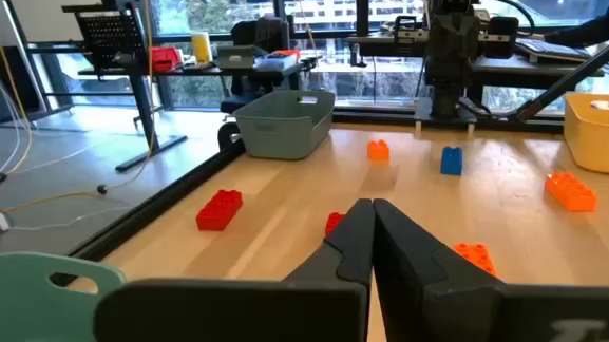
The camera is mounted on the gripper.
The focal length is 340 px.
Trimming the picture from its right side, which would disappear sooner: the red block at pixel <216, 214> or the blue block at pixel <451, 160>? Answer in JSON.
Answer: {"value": "the blue block"}
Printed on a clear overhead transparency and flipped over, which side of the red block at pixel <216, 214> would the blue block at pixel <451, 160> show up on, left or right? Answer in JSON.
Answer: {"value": "left"}
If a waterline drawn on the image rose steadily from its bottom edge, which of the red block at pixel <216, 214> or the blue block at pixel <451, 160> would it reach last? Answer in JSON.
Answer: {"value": "the blue block"}
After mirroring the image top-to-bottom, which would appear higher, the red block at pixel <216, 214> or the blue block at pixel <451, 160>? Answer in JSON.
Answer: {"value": "the red block"}
